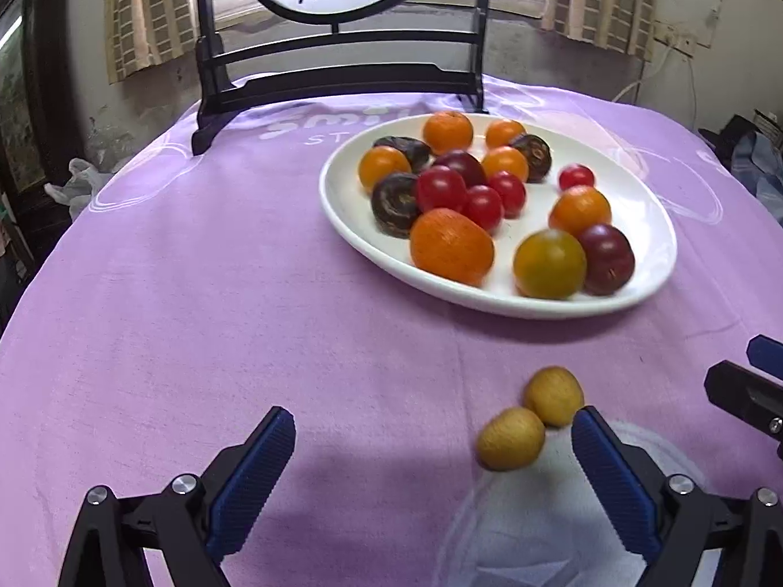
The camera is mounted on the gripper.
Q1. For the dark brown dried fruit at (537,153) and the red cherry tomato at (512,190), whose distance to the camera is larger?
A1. Of the pair the dark brown dried fruit at (537,153) and the red cherry tomato at (512,190), the one farther out is the dark brown dried fruit.

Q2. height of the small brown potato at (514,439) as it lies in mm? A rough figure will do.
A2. The small brown potato at (514,439) rises 19 mm from the tabletop.

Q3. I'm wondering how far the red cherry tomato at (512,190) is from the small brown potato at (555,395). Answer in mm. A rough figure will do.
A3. As the crow flies, the small brown potato at (555,395) to the red cherry tomato at (512,190) is 145 mm.

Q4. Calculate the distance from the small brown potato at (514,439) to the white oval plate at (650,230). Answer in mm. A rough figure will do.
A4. A string stretched from the small brown potato at (514,439) to the white oval plate at (650,230) would measure 195 mm.

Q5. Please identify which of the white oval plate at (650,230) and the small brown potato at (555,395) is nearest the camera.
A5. Between the white oval plate at (650,230) and the small brown potato at (555,395), the one that comes first in depth is the small brown potato.

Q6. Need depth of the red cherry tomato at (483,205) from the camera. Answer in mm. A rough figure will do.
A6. The distance from the camera to the red cherry tomato at (483,205) is 203 mm.

